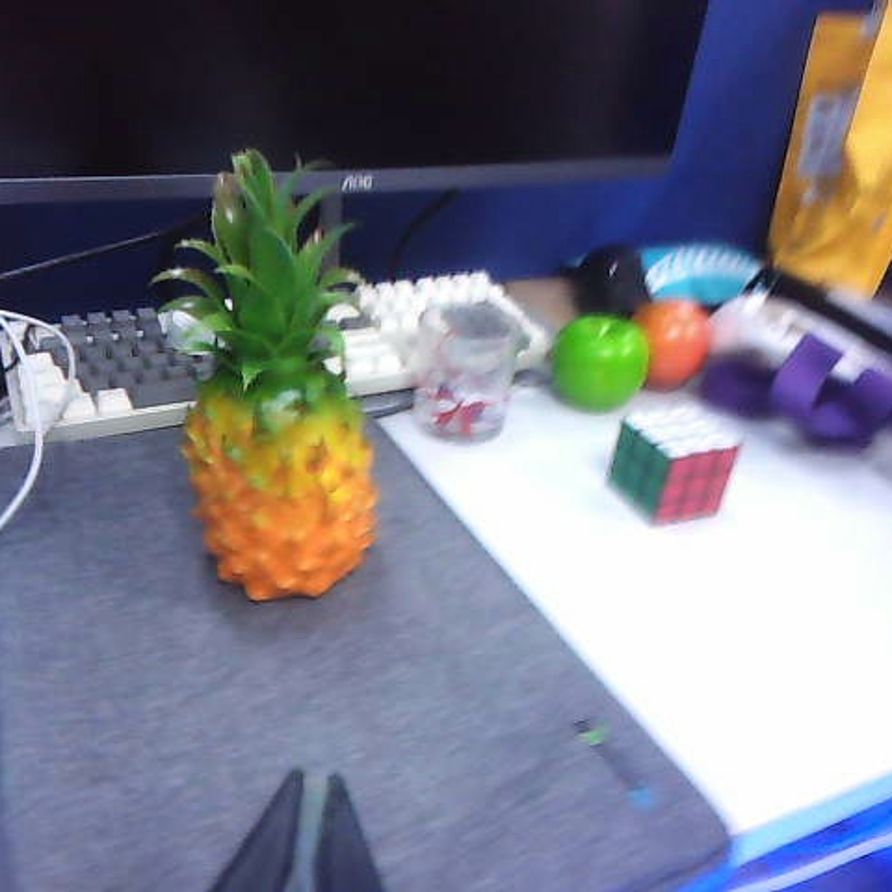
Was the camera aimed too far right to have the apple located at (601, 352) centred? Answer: no
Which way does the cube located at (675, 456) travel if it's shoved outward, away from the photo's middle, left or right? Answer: right
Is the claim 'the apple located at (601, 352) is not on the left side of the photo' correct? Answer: yes
